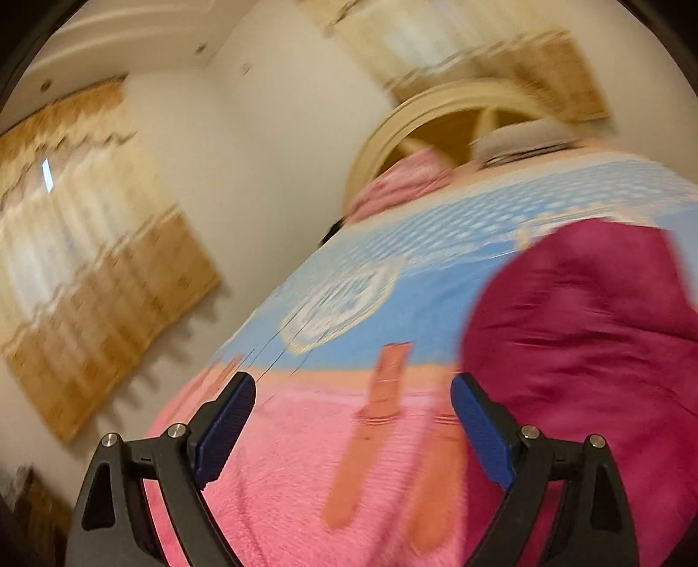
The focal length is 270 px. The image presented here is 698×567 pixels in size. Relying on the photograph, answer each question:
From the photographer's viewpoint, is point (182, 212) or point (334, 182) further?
point (334, 182)

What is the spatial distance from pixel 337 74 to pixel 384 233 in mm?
1402

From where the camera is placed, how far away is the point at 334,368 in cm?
42.8

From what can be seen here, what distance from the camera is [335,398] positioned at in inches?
14.38

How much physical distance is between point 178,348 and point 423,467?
5.080ft

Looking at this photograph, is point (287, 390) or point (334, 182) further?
point (334, 182)

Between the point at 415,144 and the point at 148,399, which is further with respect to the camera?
the point at 415,144

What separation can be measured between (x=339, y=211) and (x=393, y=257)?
1.46m

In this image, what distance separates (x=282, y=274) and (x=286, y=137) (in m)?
1.11

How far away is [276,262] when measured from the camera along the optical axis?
2018 mm

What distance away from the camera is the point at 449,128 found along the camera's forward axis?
130.5 centimetres

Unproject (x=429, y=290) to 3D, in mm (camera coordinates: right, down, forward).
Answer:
(142, -23, 478)

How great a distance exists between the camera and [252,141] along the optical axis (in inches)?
75.80

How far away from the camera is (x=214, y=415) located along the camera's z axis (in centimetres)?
7.5

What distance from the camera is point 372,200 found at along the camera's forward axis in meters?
1.35

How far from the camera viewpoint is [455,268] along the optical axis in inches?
19.44

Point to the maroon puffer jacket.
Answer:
(585, 340)

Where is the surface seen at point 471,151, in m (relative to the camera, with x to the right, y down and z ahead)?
(0.728, -0.921, 1.338)
